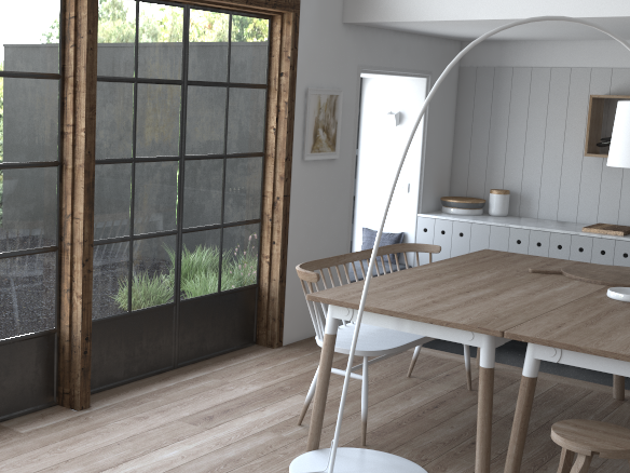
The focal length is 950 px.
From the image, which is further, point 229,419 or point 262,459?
point 229,419

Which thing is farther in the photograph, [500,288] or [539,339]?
[500,288]

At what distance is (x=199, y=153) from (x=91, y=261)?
115cm

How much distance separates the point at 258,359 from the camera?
19.8 feet

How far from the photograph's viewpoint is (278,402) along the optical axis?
17.1 ft

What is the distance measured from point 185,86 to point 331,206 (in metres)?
1.66

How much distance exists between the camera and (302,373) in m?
5.79

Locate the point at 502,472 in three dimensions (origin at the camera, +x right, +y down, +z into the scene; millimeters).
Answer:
(840, 1066, 4442)

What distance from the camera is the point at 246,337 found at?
627 centimetres

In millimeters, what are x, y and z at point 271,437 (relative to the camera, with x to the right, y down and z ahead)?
(-213, 981, 4655)

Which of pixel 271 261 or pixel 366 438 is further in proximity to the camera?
pixel 271 261

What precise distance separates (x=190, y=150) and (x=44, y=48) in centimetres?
125

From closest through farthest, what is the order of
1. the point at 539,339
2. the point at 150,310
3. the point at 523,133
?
1. the point at 539,339
2. the point at 150,310
3. the point at 523,133

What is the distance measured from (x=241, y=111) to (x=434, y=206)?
2.64 metres

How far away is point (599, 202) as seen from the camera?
25.1 ft

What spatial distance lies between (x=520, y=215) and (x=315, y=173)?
2.25 m

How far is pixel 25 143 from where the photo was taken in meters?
4.49

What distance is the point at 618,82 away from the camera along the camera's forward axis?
7482 millimetres

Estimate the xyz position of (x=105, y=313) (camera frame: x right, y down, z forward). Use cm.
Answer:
(-114, 42, 511)

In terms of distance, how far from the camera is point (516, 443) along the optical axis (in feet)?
13.1

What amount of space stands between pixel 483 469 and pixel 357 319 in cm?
80

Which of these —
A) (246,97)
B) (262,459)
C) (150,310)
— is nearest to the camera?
(262,459)

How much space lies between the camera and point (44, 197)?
464cm
